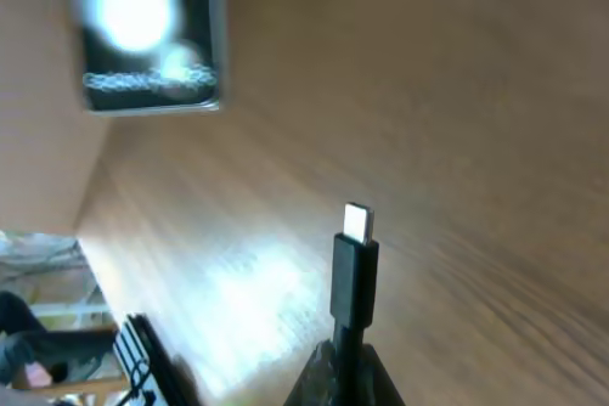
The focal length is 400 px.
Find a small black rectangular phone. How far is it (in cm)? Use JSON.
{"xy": [151, 40], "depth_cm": 17.9}
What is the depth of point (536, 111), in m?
0.294
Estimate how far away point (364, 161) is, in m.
0.383
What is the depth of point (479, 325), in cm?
29.4
